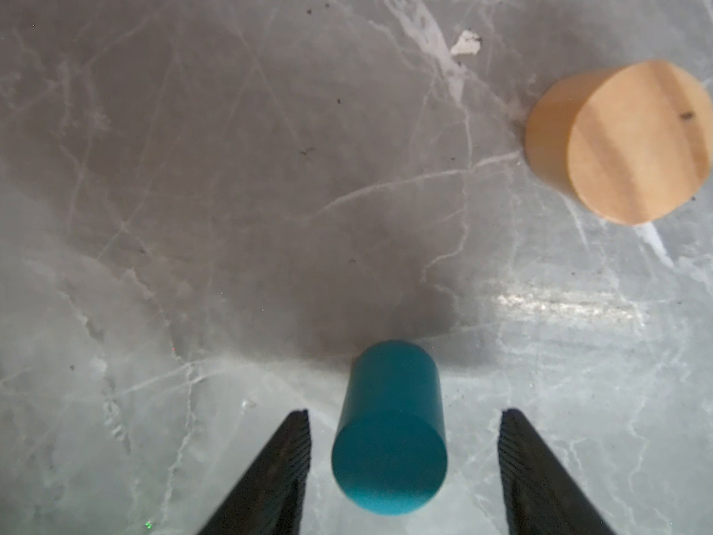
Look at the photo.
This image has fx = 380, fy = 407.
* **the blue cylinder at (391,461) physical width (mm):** 27
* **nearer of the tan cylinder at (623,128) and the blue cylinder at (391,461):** tan cylinder
